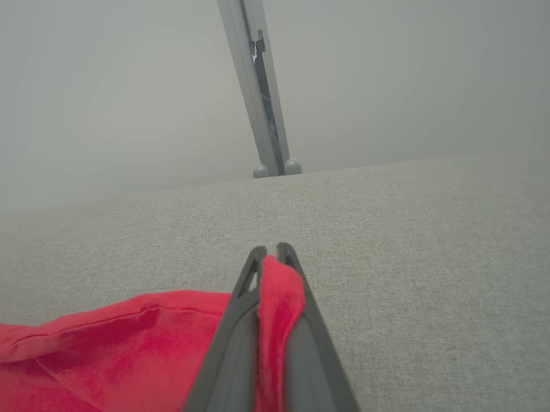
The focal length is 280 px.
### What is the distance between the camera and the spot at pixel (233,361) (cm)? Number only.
5.9

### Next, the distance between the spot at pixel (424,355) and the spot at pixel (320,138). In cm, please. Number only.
51.8

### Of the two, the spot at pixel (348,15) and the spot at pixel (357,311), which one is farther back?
spot at pixel (348,15)

